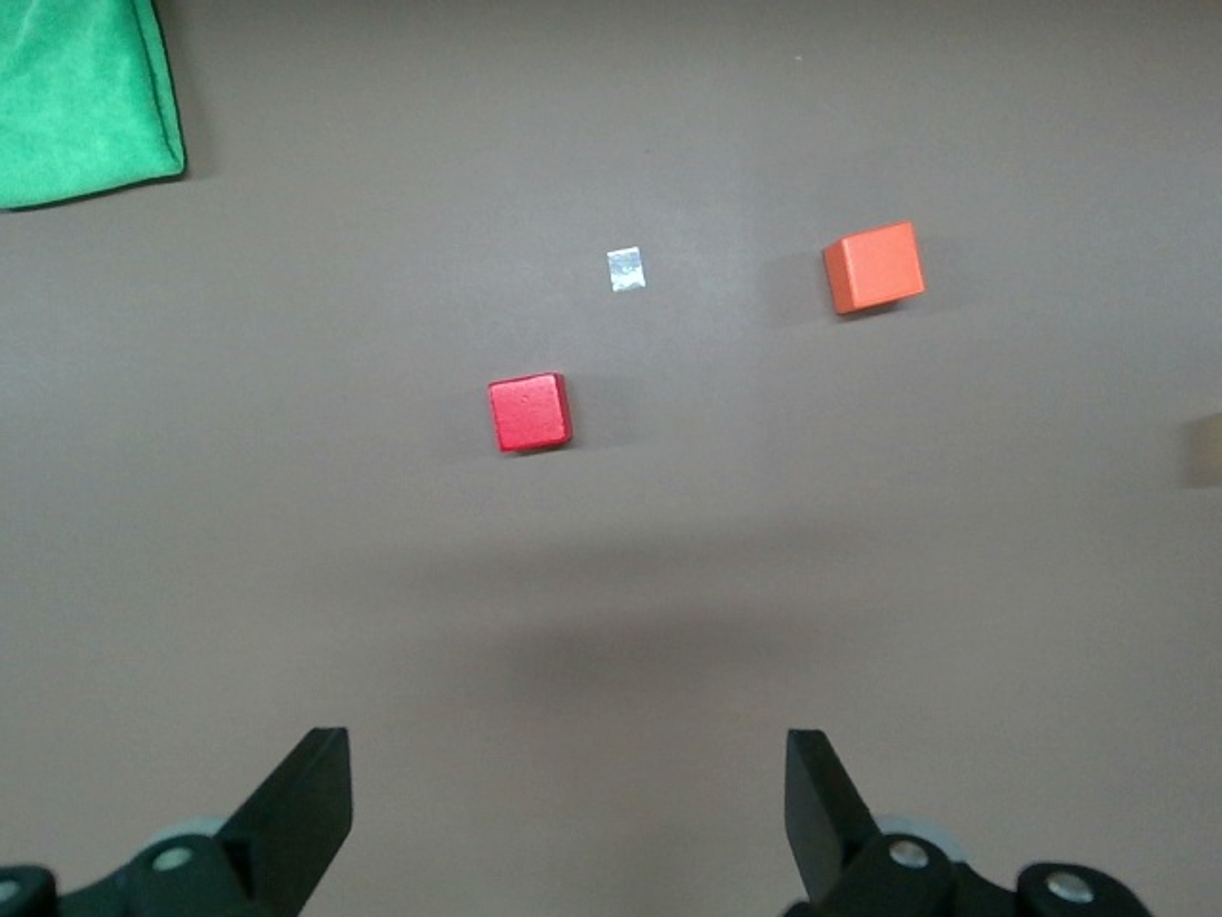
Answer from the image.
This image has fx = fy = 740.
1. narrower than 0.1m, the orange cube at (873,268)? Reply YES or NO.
YES
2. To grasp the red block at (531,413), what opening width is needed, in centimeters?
~5.3cm
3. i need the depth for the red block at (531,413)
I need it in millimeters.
~523mm
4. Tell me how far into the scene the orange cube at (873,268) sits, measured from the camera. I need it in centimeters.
~50.3cm
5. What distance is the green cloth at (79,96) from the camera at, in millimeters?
~516mm
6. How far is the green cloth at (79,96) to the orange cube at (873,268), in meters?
~0.566m
